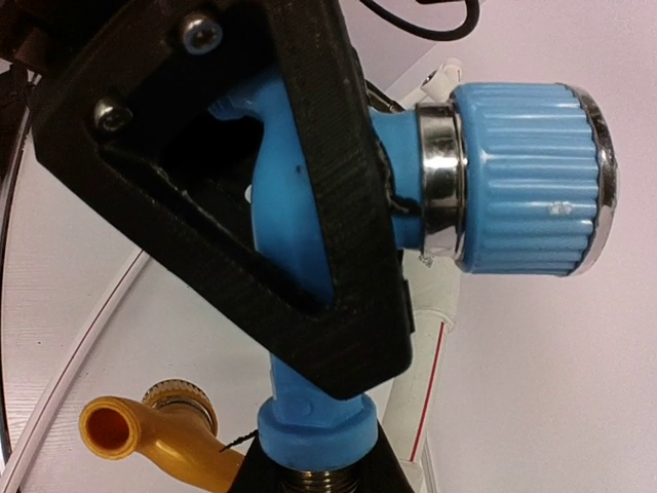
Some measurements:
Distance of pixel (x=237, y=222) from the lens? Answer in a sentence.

The depth of pixel (x=237, y=222) is 85 millimetres.

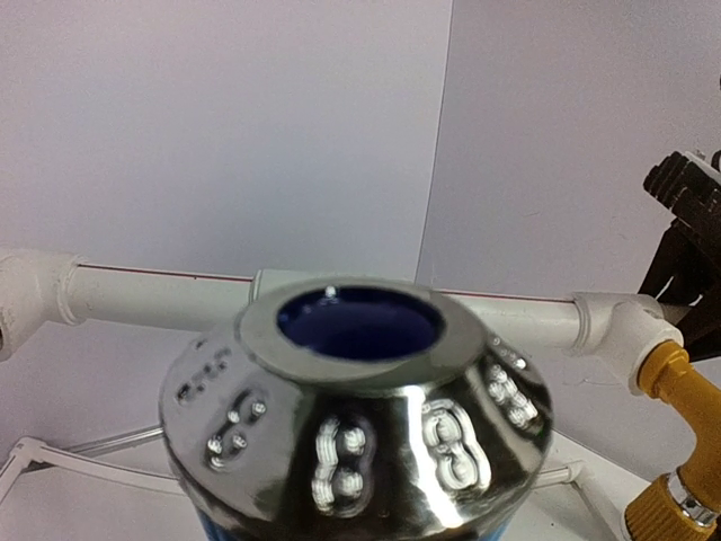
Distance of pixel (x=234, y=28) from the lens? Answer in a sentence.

The depth of pixel (x=234, y=28) is 462 millimetres.

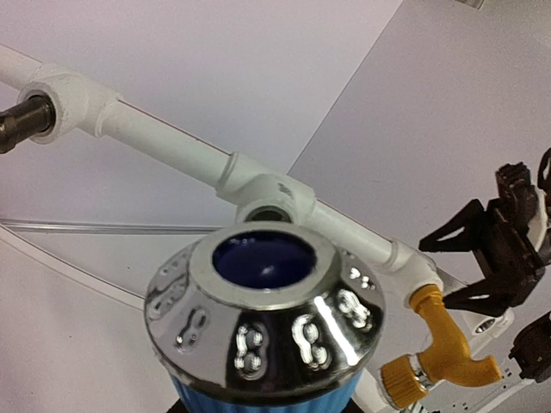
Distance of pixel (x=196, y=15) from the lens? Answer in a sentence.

The depth of pixel (x=196, y=15) is 457 millimetres.

